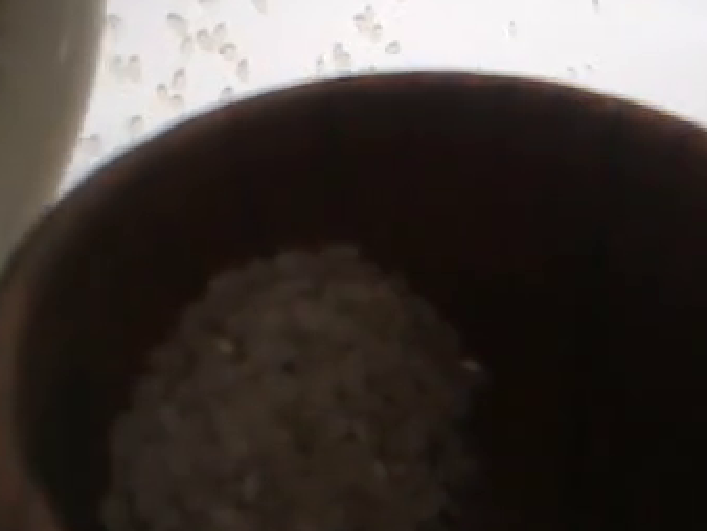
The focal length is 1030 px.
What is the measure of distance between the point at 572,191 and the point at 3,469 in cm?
6.3

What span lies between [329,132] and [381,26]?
0.151 metres

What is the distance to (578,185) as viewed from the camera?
0.106 metres

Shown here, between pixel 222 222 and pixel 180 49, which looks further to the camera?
pixel 180 49

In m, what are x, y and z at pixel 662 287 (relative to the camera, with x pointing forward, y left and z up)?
(0.104, -0.032, -0.002)

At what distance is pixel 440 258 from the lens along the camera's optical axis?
114 millimetres

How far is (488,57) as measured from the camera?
0.934 feet

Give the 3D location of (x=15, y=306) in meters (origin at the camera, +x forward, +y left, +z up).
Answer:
(0.079, 0.025, -0.003)

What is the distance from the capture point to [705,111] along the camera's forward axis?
1.329 ft

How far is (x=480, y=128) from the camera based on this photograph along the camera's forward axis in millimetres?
107

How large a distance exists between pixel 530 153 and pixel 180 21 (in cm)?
11.8

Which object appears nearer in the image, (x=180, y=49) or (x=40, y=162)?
(x=40, y=162)

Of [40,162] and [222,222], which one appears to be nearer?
[222,222]

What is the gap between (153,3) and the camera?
0.199 meters

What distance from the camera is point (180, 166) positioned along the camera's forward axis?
97mm

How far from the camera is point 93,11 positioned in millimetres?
128

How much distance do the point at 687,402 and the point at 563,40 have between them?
8.80 inches
